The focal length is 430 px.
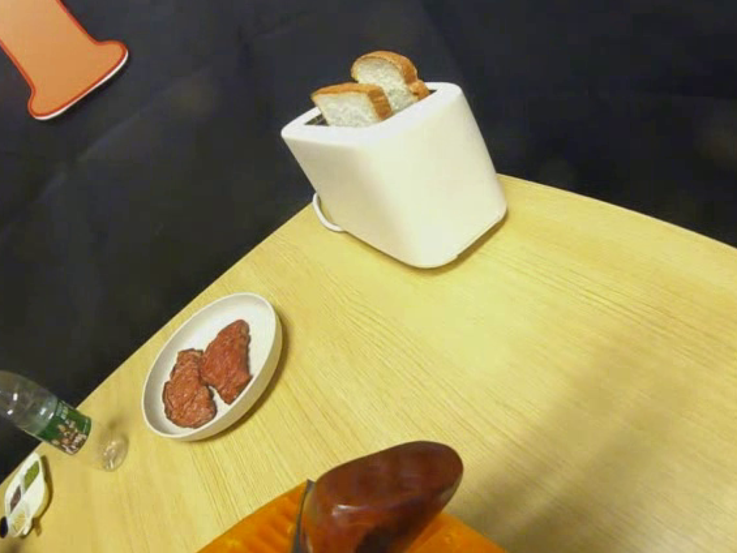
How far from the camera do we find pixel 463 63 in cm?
65.9

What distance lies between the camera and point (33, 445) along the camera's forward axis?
1.792 feet

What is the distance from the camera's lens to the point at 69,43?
382mm

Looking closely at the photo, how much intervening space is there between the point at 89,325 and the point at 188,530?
17.10 inches

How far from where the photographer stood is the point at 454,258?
0.364 meters

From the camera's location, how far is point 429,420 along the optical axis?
0.272 metres

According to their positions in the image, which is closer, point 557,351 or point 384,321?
point 557,351

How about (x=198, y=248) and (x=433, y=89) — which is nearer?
(x=433, y=89)

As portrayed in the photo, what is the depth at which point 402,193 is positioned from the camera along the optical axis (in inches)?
12.45

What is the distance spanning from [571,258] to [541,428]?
163 millimetres

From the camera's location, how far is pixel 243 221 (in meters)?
0.637

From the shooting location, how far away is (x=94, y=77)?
0.429m

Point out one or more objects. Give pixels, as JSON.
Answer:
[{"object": "spoon", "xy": [375, 510]}]

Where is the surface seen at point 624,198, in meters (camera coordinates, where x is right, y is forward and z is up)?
(0.456, 0.634, 0.163)

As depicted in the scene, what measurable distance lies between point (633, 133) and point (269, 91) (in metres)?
0.576

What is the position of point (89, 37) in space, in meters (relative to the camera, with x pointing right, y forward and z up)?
(-0.379, 0.394, 0.396)

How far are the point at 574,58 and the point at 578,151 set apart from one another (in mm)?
195

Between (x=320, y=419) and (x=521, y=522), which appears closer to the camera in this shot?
(x=521, y=522)
